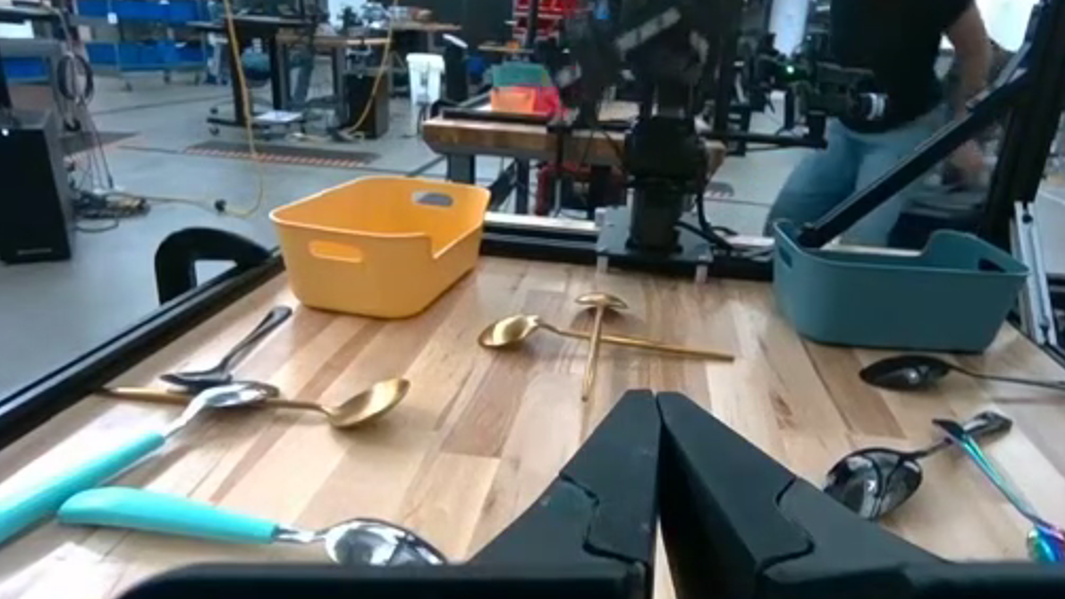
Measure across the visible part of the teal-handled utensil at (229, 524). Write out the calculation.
Real size ≈ 18.6 cm
Endpoints: (65, 503), (441, 552)
Apparent size = √((441 - 65)² + (552 - 503)²) = 379 px
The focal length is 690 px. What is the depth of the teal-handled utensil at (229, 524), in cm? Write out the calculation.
Depth = focal length · real size / apparent size = 690 · 18.6 / 379 = 33.9 cm
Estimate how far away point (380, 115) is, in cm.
502.4
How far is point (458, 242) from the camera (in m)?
0.653
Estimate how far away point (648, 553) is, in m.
0.060
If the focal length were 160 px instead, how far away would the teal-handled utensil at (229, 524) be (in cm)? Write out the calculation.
Depth = focal length · real size / apparent size = 160 · 18.6 / 379 = 7.9 cm
